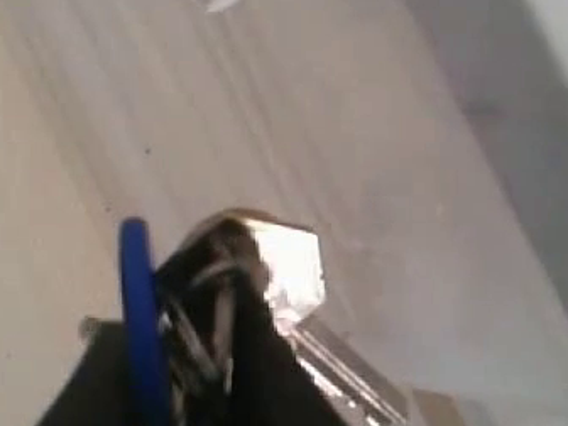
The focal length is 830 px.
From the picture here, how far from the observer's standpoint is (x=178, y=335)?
0.114 meters

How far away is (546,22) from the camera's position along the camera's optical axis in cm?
8.2

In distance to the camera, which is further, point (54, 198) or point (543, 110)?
point (54, 198)

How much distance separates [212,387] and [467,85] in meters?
0.050

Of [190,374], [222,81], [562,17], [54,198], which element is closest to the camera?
[562,17]

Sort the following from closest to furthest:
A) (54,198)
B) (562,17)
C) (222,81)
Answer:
1. (562,17)
2. (222,81)
3. (54,198)

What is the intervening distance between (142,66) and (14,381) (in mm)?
137

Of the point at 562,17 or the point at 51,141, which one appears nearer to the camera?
the point at 562,17

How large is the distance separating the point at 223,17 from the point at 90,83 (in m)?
0.117

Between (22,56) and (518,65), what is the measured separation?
0.239 metres

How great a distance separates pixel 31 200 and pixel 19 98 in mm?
37

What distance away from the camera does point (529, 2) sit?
0.082 metres

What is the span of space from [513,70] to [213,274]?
0.052 metres

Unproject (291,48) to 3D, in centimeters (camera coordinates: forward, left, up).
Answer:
(13.3, -0.1, 2.6)

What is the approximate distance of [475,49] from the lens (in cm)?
9.2

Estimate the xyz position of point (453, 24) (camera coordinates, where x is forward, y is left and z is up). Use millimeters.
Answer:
(93, -18, 21)

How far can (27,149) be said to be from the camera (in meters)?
0.291

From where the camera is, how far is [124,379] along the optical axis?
0.099 metres

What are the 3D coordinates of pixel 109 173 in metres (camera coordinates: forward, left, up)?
(0.287, 0.061, 0.014)

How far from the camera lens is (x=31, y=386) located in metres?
0.284

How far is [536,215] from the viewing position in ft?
0.318

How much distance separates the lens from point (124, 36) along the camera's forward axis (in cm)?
20.3
